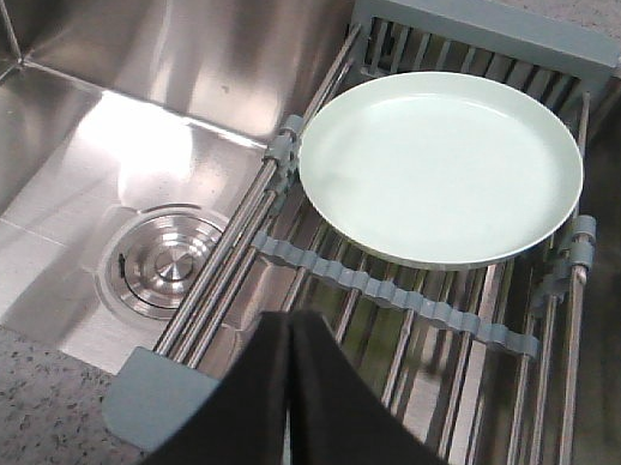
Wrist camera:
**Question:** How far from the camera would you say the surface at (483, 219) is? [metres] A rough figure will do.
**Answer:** 0.38 metres.

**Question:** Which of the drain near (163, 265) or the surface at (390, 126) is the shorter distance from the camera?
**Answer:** The surface at (390, 126).

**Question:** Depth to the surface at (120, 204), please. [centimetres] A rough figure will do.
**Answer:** 56 centimetres.

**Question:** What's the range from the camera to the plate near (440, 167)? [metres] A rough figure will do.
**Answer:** 0.41 metres.

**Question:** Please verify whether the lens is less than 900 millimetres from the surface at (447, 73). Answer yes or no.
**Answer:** Yes.

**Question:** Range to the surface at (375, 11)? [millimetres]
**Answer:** 449 millimetres.

